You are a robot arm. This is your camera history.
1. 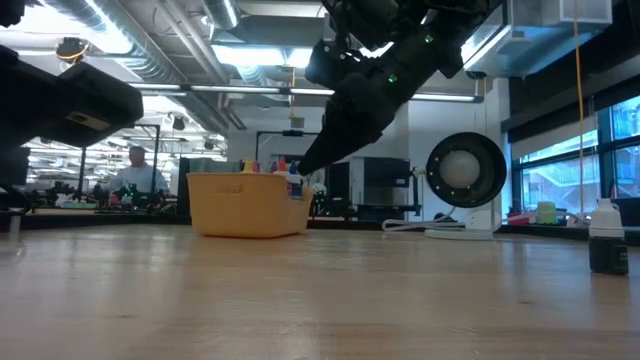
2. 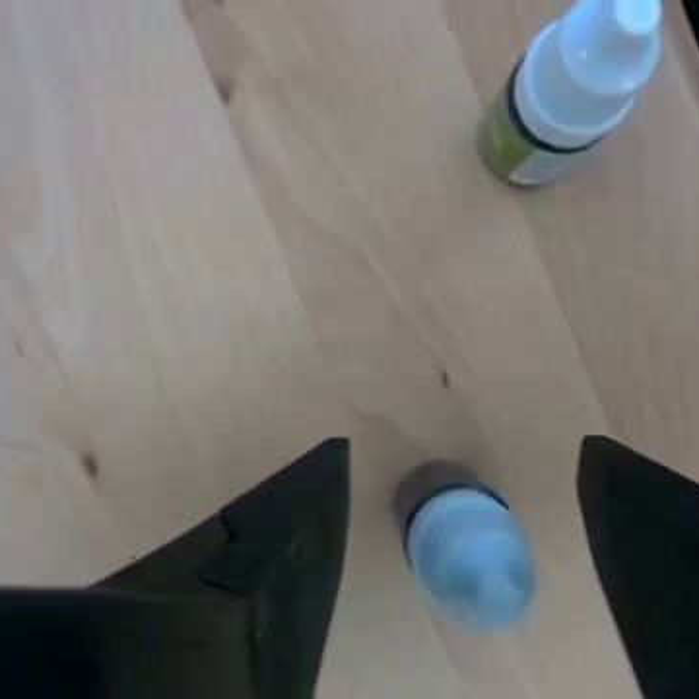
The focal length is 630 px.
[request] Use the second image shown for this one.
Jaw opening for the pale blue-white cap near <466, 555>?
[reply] 23 mm
